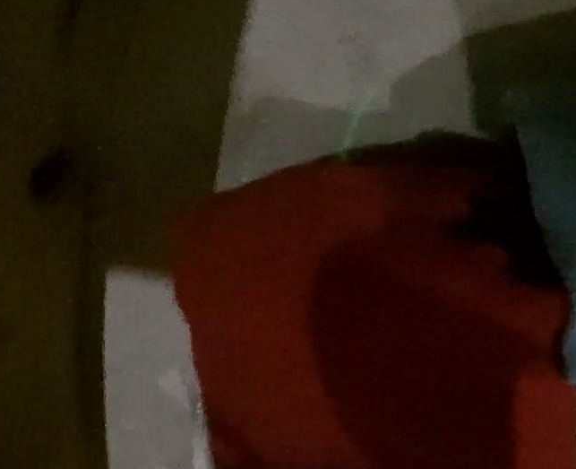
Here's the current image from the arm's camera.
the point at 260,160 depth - 11 cm
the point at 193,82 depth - 11 cm
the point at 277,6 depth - 11 cm
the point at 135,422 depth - 12 cm
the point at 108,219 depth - 12 cm
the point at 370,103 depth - 11 cm
